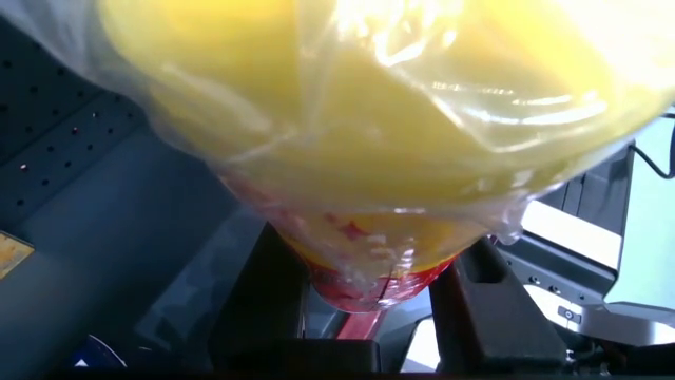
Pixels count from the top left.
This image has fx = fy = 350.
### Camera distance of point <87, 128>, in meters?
0.306

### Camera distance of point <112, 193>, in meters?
0.309

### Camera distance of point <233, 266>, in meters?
0.303

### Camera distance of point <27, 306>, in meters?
0.259

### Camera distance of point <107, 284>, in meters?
0.277

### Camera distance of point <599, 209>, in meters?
0.419

